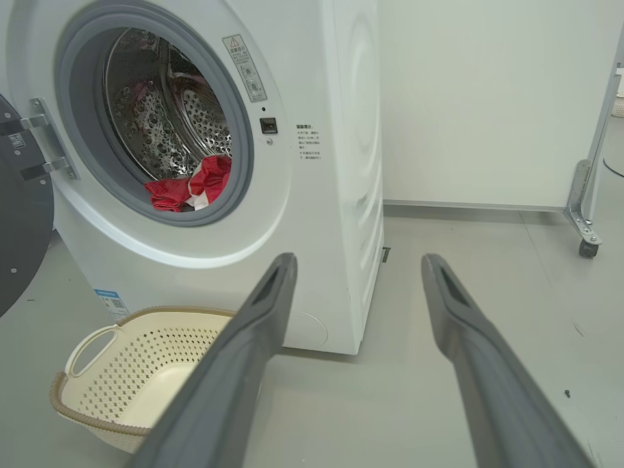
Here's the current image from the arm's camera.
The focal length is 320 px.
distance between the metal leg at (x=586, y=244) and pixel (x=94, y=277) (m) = 1.197
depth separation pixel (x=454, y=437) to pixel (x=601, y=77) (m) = 0.229
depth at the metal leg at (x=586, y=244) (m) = 0.783
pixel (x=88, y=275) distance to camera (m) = 0.716
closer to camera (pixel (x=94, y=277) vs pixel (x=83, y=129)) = pixel (x=83, y=129)
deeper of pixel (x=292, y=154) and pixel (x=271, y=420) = pixel (x=271, y=420)
